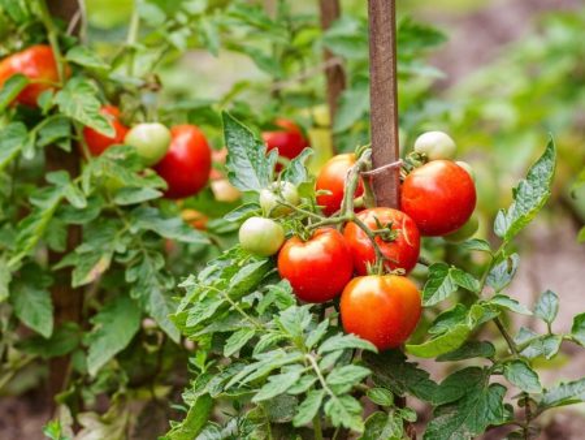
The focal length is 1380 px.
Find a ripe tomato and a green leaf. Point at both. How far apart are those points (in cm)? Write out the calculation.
Ripe tomato: at (381, 309), depth ≈ 106.9 cm
Green leaf: at (528, 195), depth ≈ 111.8 cm
Offset in the image plane ≈ 15.1 cm
Depth offset = 111.8 - 106.9 = 4.9 cm
Distance = sqrt(offset in the image plane^2 + depth offset^2) = sqrt(15.1^2 + 4.9^2) = 15.9 cm
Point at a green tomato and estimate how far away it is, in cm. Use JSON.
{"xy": [150, 141], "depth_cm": 135.5}
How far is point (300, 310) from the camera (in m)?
1.044
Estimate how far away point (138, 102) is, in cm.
143.4
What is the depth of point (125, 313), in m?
1.356
